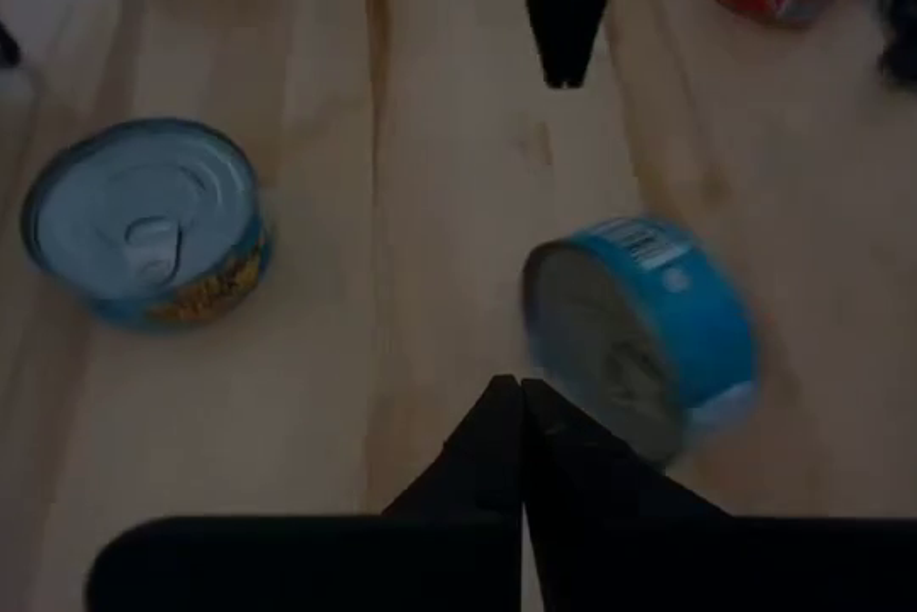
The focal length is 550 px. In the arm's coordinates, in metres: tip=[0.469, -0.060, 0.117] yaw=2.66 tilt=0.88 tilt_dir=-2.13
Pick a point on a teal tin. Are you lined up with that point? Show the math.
Teal tin: at (145, 211)
Where the gripper would land if lowered vertically: (480, 511)
Offset right in the image ≈ -0.133 m
Offset up in the image ≈ 0.102 m
Image right, in the arm's axes = (cos(yaw), sin(yaw)) = (cos(2.66), sin(2.66)) = (-0.886, 0.463)
Image up, in the arm's axes = (-sin(yaw), cos(yaw)) = (-0.463, -0.886)
Move = offset right × image right + offset up × image up = -0.133 × (-0.886, 0.463) + 0.102 × (-0.463, -0.886) = (0.071, -0.152) m
Target = tip + move = (0.469, -0.060) + (0.071, -0.152) = (0.540, -0.212) m
Length of the move = √(0.071² + (-0.152)²) = 0.168 m
Lined up (within 0.02 m)? 0.168 ≥ 0.02, so no
